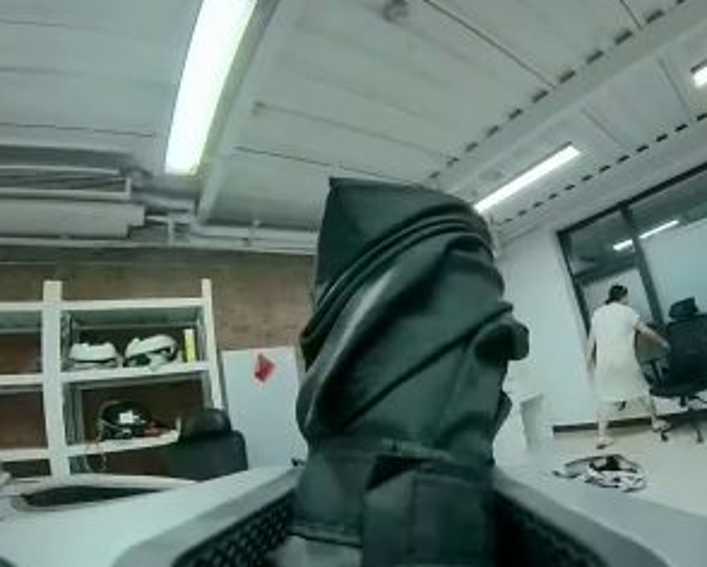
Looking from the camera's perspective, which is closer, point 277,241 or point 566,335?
point 277,241

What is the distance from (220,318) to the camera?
3.14m

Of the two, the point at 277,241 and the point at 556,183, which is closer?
the point at 277,241

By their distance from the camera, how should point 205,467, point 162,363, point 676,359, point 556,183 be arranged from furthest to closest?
point 556,183 → point 676,359 → point 162,363 → point 205,467

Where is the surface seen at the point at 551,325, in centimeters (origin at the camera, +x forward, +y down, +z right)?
(417.0, 53.6, 250.8)

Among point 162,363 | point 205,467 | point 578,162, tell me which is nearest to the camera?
point 205,467

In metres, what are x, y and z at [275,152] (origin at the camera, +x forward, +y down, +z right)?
(2.720, -1.004, -0.613)

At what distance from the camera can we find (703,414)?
2.47m

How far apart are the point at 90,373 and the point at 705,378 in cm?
478.3

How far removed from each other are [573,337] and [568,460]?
158.7 cm

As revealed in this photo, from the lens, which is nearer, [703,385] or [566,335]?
[703,385]

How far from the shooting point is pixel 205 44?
1.31m

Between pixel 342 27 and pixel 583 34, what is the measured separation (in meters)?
1.51

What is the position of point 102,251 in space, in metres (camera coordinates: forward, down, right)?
(2.775, -0.272, -2.096)

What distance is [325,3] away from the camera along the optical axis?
1.59 meters

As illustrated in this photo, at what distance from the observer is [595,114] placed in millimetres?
2548

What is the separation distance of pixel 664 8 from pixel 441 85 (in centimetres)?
159.1

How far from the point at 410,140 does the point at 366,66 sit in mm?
884

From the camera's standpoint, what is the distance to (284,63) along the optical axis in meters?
1.93

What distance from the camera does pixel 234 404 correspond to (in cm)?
235.6

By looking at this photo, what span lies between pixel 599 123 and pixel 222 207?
3.55 m

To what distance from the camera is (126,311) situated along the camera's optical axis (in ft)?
7.37

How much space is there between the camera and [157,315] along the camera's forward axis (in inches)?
98.18
